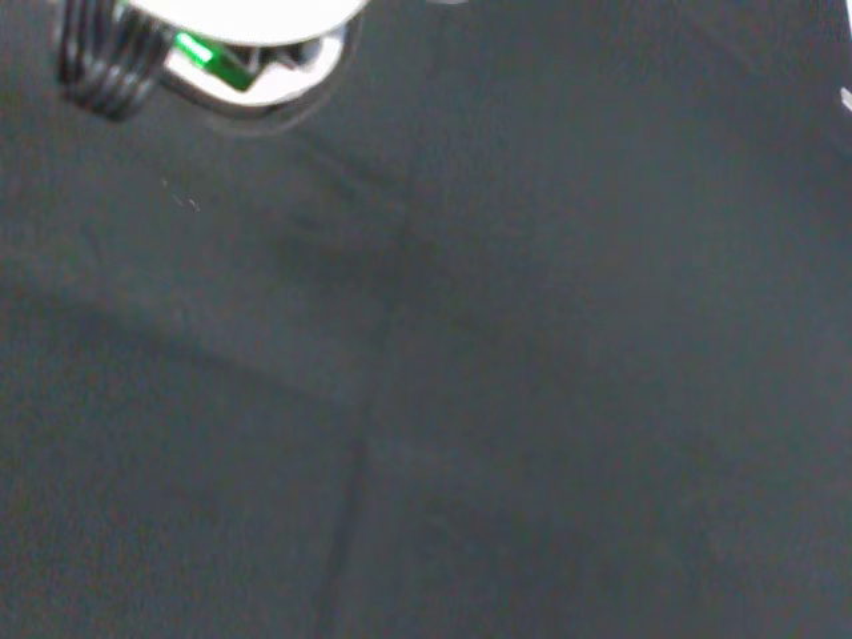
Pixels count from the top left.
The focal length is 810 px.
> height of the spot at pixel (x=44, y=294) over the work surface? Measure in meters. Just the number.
0.000
